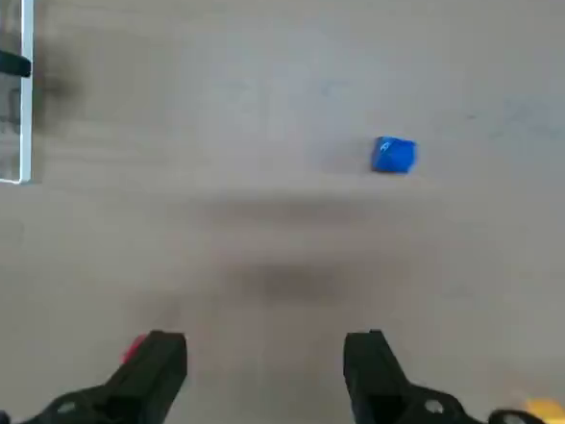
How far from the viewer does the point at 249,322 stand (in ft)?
1.374

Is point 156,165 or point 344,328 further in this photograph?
point 344,328

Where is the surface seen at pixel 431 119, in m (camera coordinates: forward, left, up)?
(0.382, -0.154, 0.095)

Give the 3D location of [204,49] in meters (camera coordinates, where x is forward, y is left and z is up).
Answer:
(0.374, 0.078, 0.161)

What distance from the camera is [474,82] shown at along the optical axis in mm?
375

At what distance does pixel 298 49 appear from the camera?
37.3 centimetres

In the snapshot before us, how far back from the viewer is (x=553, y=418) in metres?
0.401

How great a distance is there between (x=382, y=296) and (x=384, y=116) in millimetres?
196

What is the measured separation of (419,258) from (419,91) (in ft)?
0.578

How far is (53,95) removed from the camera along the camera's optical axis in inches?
15.09

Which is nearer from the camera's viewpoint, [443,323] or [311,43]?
[311,43]

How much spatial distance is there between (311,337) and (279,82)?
0.922ft

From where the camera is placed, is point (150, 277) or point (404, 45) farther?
point (150, 277)

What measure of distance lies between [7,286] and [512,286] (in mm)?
567

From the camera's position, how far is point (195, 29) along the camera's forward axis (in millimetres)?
371

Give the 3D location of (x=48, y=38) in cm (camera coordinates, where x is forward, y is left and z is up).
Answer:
(37.5, 23.1, 17.1)

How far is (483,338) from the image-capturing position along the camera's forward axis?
420 millimetres

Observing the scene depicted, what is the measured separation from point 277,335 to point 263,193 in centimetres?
16.2

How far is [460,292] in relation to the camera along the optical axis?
41.1 cm

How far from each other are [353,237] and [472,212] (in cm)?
13.2

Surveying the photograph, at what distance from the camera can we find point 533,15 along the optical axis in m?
0.364
